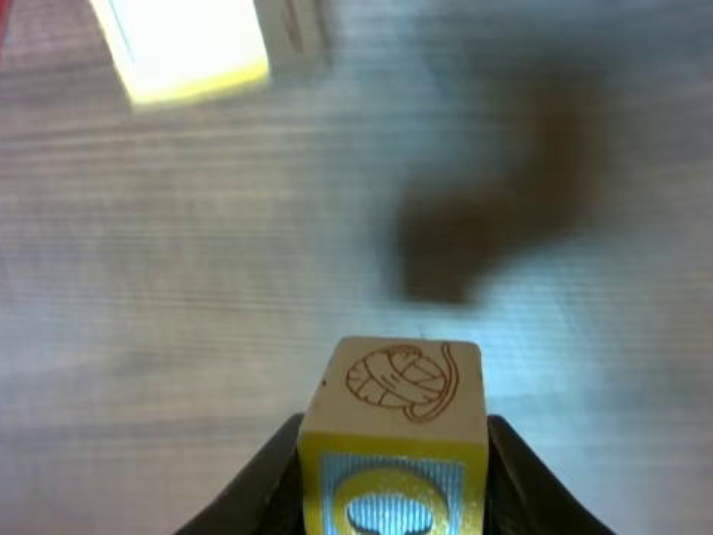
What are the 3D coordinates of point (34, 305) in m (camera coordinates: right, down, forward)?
(-0.108, 0.013, 0.171)

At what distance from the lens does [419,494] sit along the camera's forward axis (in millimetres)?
74

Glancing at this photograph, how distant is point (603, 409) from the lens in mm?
130

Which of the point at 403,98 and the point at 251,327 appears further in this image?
the point at 251,327

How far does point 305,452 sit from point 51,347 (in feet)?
0.466

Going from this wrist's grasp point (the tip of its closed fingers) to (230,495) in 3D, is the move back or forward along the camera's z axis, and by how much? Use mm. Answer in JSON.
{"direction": "back", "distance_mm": 30}

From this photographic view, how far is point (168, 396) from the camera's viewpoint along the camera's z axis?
173 mm

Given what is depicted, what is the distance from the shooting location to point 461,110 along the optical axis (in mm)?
108

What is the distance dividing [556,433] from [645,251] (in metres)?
0.060

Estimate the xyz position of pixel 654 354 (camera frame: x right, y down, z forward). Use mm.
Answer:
(78, 23, 119)

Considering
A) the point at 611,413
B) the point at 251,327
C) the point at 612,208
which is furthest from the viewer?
the point at 251,327

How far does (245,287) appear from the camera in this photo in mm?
144

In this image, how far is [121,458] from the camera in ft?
0.644

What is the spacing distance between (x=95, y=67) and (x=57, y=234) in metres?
0.055

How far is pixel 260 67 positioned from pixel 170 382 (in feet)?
0.395

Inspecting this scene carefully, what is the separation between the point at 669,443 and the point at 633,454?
0.010m

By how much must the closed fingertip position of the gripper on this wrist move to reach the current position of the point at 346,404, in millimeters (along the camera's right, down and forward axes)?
(-9, -12, -14)

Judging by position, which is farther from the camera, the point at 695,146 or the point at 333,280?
the point at 333,280

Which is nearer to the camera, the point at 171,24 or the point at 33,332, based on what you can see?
the point at 171,24

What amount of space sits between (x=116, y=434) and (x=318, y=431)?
0.148 metres

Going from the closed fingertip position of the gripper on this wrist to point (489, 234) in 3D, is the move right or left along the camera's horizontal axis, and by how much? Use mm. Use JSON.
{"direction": "right", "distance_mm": 26}

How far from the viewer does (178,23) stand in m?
0.085

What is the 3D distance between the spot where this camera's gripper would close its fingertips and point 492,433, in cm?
2.2

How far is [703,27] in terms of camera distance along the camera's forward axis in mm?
88

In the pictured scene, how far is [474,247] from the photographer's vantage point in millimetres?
120

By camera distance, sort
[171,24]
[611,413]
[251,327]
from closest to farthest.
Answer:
1. [171,24]
2. [611,413]
3. [251,327]

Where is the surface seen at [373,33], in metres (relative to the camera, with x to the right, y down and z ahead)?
(0.004, -0.052, 0.106)
